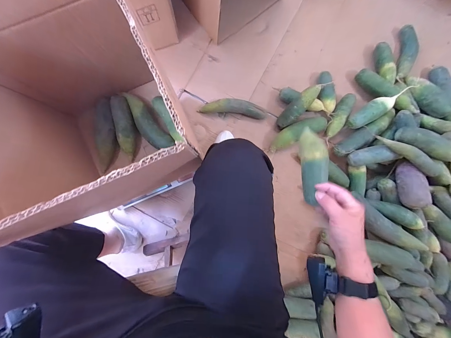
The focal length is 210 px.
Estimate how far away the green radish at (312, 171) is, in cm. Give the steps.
Opposite edges: (307, 126), (316, 206)
Actual size ≈ 16.4 cm
Size in the image = √((316 − 307)² + (206 − 126)²) = 81 px
Depth = focal length × actual size ÷ size in the image = 210 × 16.4 ÷ 81 = 42.5 cm
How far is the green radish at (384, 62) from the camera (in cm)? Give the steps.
Opposite edges: (382, 41), (392, 84)
Actual size ≈ 16.8 cm
Size in the image = √((392 − 382)² + (84 − 41)²) = 44 px
Depth = focal length × actual size ÷ size in the image = 210 × 16.8 ÷ 44 = 80.2 cm
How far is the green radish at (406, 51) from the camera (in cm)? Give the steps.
Opposite edges: (409, 24), (406, 77)
Actual size ≈ 20.7 cm
Size in the image = √((409 − 406)² + (77 − 24)²) = 53 px
Depth = focal length × actual size ÷ size in the image = 210 × 20.7 ÷ 53 = 82.0 cm
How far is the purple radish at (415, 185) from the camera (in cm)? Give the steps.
Opposite edges: (411, 164), (411, 209)
Actual size ≈ 15.4 cm
Size in the image = 209 − 164 = 45 px
Depth = focal length × actual size ÷ size in the image = 210 × 15.4 ÷ 45 = 71.9 cm
